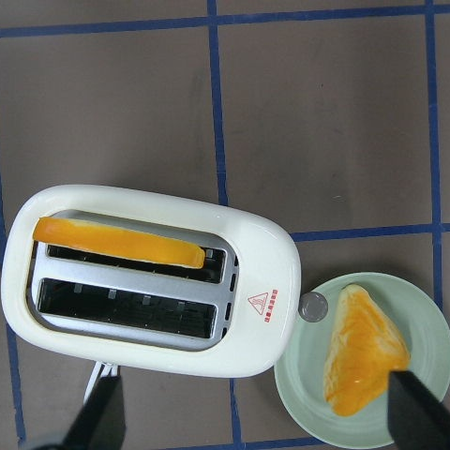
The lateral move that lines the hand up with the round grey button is sixty-one millimetres to the right.
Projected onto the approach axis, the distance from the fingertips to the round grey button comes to one hundred eighty-five millimetres.
